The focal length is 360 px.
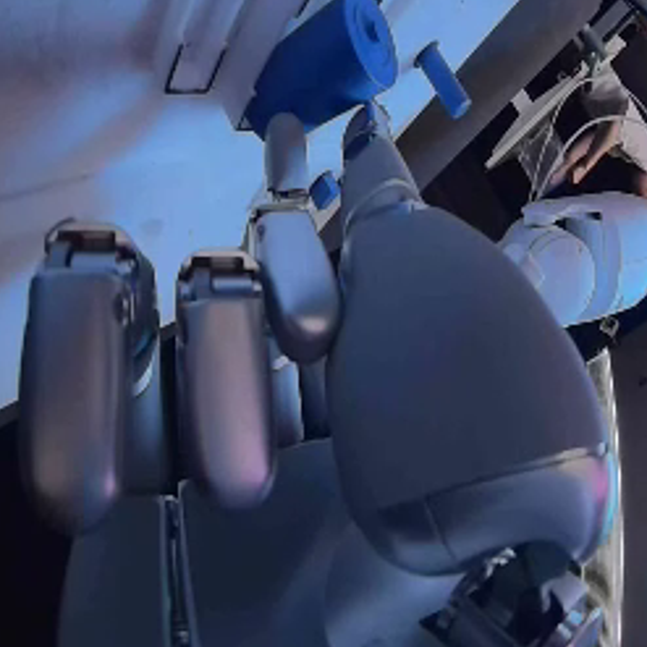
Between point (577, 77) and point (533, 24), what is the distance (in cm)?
118.6

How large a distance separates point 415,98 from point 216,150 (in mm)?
181

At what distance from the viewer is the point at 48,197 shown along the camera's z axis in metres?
0.12

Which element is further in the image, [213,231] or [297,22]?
[213,231]

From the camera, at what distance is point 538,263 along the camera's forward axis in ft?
0.90

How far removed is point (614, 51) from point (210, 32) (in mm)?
1582

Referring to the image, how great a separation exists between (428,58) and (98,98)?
0.19 m

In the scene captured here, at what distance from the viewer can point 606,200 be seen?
28.4cm

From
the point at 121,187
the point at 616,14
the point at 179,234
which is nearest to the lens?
the point at 121,187

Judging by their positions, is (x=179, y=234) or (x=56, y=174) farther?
(x=179, y=234)

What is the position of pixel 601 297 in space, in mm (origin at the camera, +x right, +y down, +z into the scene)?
(282, -8, 289)

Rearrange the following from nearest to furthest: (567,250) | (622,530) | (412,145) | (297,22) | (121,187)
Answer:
(297,22)
(121,187)
(567,250)
(412,145)
(622,530)

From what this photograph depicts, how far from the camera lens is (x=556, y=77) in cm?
114.5

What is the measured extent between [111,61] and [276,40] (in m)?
0.06

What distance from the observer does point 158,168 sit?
14.8cm

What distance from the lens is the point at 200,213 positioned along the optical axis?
208mm

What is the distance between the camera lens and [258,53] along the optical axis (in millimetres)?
108

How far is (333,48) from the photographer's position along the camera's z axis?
0.310 feet

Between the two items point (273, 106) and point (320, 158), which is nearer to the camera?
point (273, 106)

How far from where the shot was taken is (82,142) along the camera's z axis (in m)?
0.11

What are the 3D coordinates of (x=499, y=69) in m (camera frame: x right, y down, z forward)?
(0.214, -0.242, 0.341)

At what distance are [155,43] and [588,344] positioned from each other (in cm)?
339.6

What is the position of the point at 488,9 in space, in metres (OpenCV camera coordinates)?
(0.125, -0.188, 0.200)
